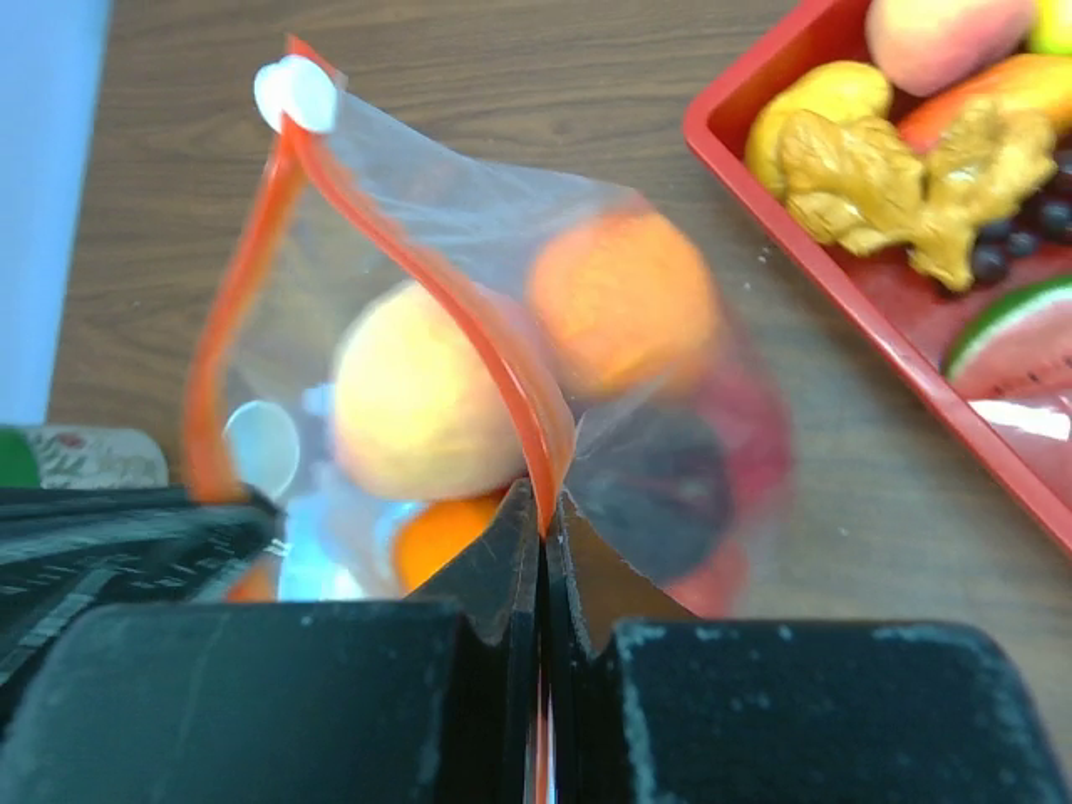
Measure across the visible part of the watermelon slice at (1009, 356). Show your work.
True span ≈ 5.7 cm
Endpoints: (1005, 295), (1012, 396)
Span in pixels = √((1012 - 1005)² + (396 - 295)²) = 101 px
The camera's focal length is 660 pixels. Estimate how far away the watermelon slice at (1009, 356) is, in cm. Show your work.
Depth = focal length × true span / span in pixels = 660 × 5.7 / 101 = 37.2 cm
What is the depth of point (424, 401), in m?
0.17
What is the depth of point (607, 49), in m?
0.48
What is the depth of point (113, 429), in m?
0.58
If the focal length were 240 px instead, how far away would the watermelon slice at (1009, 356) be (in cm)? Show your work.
Depth = focal length × true span / span in pixels = 240 × 5.7 / 101 = 13.5 cm
